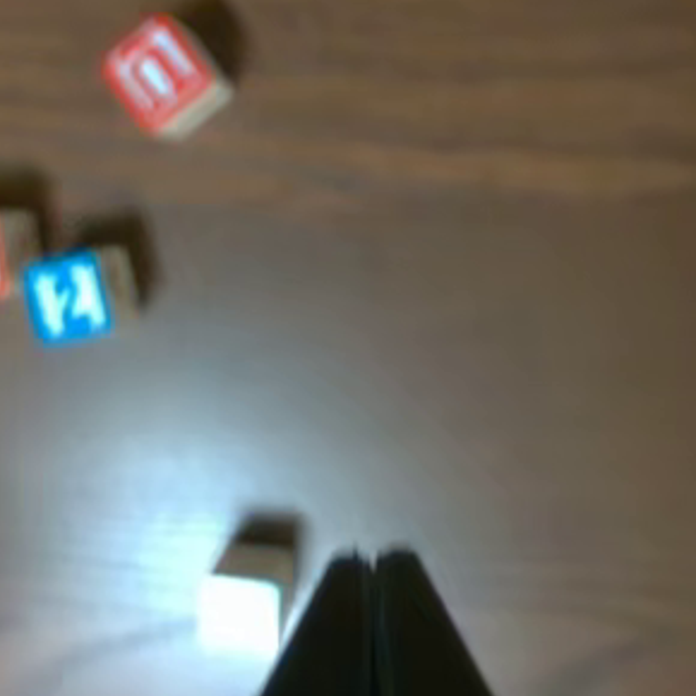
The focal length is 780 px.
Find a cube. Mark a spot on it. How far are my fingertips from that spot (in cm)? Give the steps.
Where the fingertips would meet: at (360, 611), depth ≈ 9.5 cm
Cube: at (164, 75), depth ≈ 27.3 cm
Forward = object depth - fingertip depth = 27.3 - 9.5 = 17.8 cm
Right of the fingertips ≈ -6.9 cm
Down from the fingertips ≈ -12.2 cm
Straight-line distance = √(forward² + right² + down²) = √(17.8² + (-6.9)² + (-12.2)²) = 22.7 cm
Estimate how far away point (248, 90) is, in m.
0.301
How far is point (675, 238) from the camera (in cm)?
29.5
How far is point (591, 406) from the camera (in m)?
0.309
